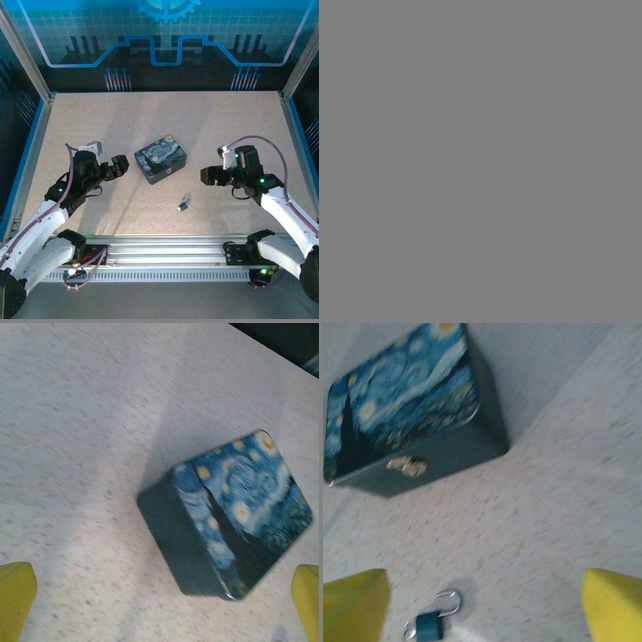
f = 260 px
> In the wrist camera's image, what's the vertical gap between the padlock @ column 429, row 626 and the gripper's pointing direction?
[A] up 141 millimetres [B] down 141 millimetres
B
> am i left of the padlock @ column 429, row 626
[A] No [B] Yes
A
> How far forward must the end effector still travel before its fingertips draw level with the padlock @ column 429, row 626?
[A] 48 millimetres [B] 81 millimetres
B
